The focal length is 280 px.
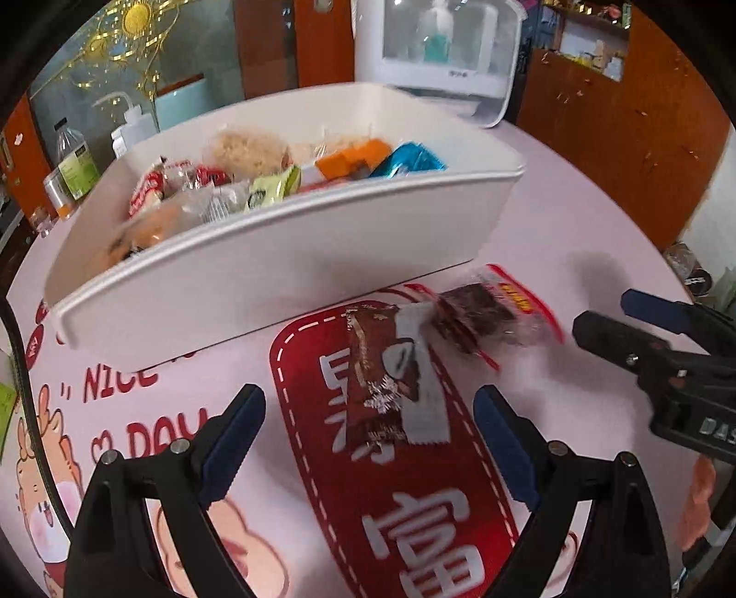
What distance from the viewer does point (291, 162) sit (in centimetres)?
26.5

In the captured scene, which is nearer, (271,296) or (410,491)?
(410,491)

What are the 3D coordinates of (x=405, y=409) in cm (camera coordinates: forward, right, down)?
(13.7, 2.0, 5.0)

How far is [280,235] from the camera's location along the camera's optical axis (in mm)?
114

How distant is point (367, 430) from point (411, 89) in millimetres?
434

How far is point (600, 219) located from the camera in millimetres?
268

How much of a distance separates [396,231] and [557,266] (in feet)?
0.56

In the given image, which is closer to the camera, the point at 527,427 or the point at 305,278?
the point at 527,427

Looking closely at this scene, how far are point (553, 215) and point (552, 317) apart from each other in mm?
169

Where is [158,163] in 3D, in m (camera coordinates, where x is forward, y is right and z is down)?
(0.190, -0.201, -0.143)

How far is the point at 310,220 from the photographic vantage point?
0.11m

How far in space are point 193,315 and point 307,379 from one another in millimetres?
73

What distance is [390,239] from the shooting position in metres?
0.15

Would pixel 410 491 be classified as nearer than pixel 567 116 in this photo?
Yes

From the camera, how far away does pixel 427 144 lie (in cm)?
22.2

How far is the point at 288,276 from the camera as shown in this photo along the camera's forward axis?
13.8 centimetres

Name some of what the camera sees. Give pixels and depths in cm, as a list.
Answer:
- blue packet (410, 158): 20.1 cm
- brown-and-white chocolate packet (390, 373): 14.4 cm
- pink printed tablecloth (574, 221): 25.5 cm
- orange packet (354, 156): 17.5 cm
- white bin (285, 262): 12.9 cm

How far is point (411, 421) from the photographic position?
13.5 centimetres
